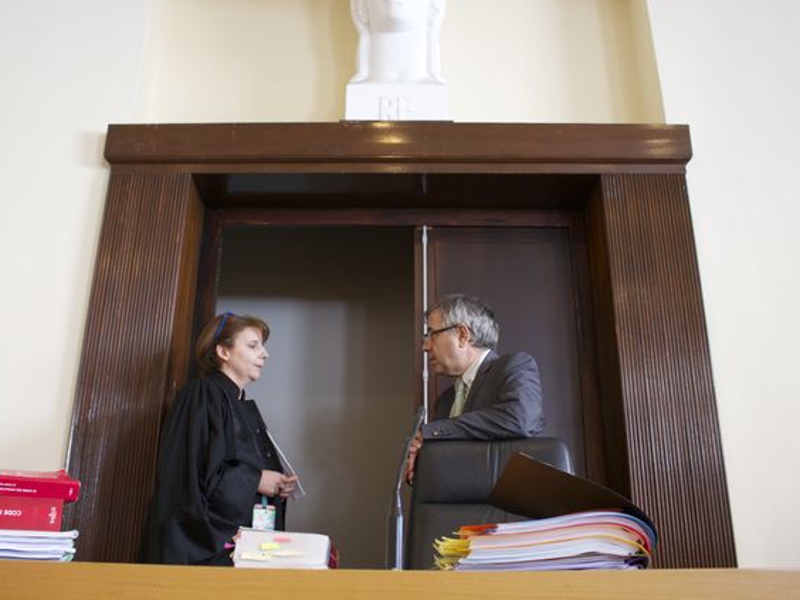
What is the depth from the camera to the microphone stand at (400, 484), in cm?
163.2
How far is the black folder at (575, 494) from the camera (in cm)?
143.2
